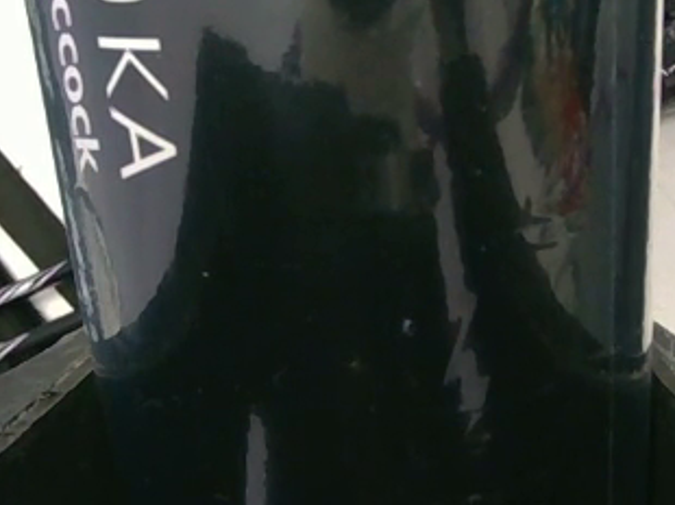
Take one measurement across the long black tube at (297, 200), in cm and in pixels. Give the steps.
True size: about 5.9 cm
Opposite edges: (66, 200), (647, 200)
Apparent size = 647 - 66 = 581 px
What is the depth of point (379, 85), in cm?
8.1
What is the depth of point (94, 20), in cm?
8.3
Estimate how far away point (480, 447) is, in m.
0.092
